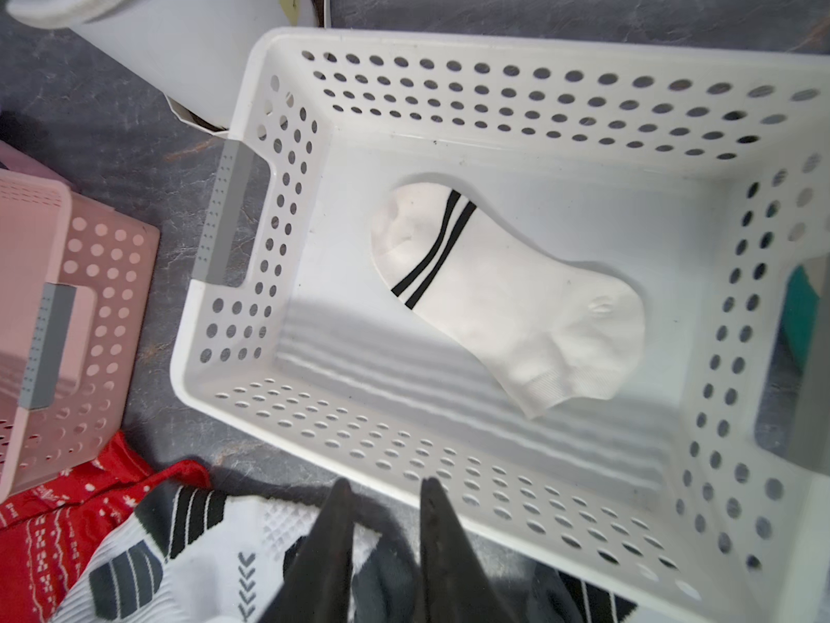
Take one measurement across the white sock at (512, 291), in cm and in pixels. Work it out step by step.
Actual size ≈ 18.0 cm
Opposite edges: (399, 188), (618, 388)
Size in the image = √((618 − 399)² + (388 − 188)²) = 297 px
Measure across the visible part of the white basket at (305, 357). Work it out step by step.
Actual size ≈ 28.2 cm
Opposite edges: (198, 278), (774, 340)
Size in the image = √((774 − 198)² + (340 − 278)²) = 579 px
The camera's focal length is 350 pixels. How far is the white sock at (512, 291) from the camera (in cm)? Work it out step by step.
Depth = focal length × actual size / size in the image = 350 × 18.0 / 297 = 21.2 cm
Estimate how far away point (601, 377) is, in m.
0.203
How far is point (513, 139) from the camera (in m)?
0.227
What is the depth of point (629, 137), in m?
0.192
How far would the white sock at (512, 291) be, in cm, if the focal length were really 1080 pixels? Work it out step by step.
Depth = focal length × actual size / size in the image = 1080 × 18.0 / 297 = 65.5 cm
